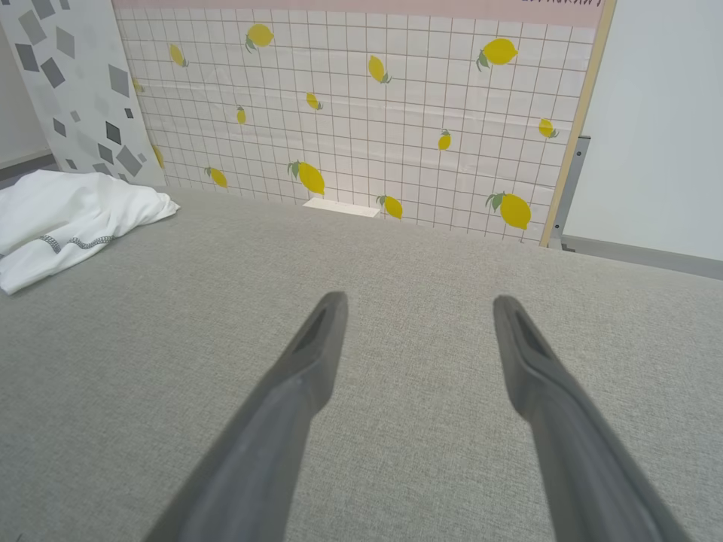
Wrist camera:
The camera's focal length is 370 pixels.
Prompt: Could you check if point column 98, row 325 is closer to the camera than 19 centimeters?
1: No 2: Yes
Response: 1

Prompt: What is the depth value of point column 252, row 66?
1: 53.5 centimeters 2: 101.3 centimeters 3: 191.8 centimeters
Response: 2

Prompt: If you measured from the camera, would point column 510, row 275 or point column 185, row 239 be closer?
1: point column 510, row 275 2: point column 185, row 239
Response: 1

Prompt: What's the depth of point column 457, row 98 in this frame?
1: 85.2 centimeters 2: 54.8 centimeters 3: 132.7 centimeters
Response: 1

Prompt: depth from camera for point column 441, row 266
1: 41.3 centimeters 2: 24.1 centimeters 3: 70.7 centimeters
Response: 1

